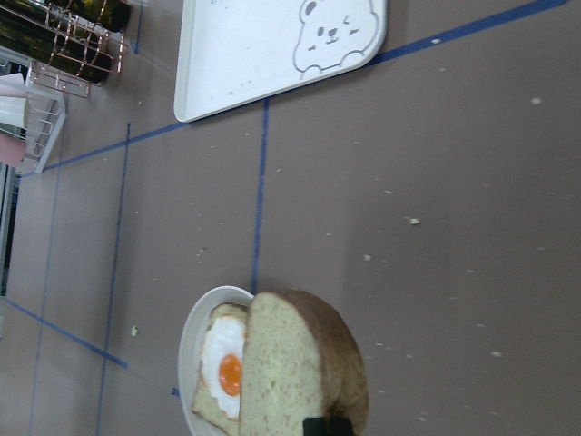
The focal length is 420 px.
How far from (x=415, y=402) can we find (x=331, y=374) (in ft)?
0.701

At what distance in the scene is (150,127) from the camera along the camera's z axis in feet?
2.430

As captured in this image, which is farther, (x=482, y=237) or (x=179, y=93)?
(x=179, y=93)

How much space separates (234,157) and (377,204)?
0.235 metres

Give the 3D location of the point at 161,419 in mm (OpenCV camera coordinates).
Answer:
(-189, 293, 607)

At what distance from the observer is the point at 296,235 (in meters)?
0.459

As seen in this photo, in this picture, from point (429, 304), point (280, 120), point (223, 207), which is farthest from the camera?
point (223, 207)

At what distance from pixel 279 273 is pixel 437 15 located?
29.8cm

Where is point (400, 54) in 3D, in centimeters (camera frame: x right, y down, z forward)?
(10.2, -15.2, 39.3)

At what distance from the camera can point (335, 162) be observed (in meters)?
0.432

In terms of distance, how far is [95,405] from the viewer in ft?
2.519

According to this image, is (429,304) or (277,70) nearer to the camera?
(429,304)

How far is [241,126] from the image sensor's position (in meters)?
0.551

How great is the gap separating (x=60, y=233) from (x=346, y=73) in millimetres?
872

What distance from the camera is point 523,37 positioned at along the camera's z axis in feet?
1.043

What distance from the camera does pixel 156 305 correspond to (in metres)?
0.654

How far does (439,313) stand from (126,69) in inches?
30.61

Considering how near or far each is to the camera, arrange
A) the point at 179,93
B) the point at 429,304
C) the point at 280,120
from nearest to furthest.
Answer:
the point at 429,304 → the point at 280,120 → the point at 179,93

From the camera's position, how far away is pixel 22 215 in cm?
129.8

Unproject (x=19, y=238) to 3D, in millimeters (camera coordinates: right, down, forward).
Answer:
(-840, 67, 1293)

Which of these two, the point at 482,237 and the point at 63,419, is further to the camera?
the point at 63,419

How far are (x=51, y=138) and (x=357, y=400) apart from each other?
1.221m

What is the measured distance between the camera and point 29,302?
1.136m
